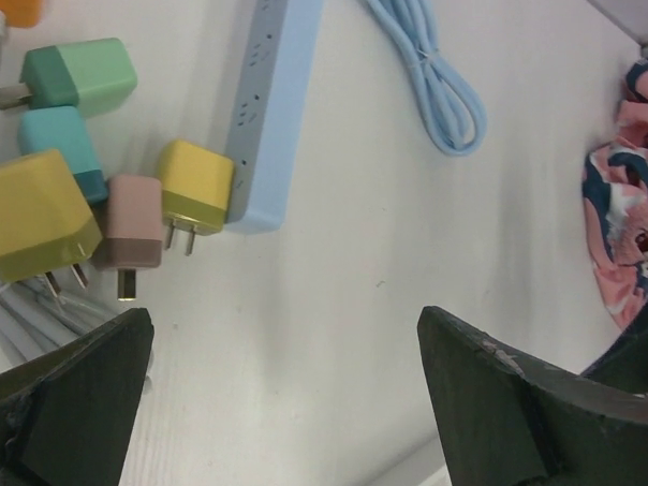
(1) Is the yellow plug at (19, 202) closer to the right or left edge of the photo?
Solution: left
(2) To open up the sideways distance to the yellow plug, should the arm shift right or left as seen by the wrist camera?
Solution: right
